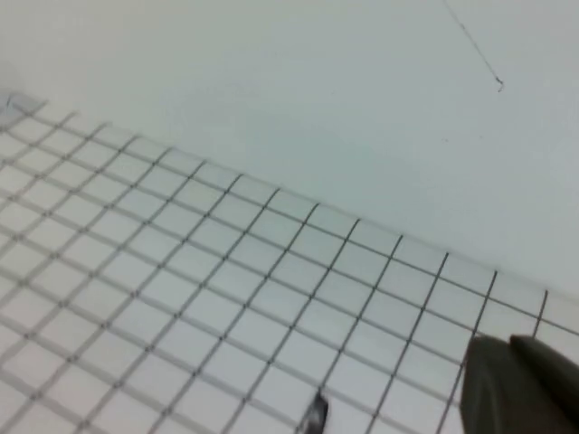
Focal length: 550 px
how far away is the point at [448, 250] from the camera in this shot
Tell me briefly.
24.3 inches.

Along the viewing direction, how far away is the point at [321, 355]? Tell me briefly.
Somewhere near 20.5 inches.

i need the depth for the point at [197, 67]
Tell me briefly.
Estimated at 22.3 inches.

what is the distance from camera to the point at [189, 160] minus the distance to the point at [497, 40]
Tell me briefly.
10.0 inches, approximately.

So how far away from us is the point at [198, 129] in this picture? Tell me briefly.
I'd estimate 24.9 inches.

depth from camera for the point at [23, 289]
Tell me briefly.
21.0 inches or so.

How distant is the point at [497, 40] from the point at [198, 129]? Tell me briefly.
13.3 inches

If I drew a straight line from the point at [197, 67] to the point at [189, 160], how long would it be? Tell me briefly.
5.5 inches or so.

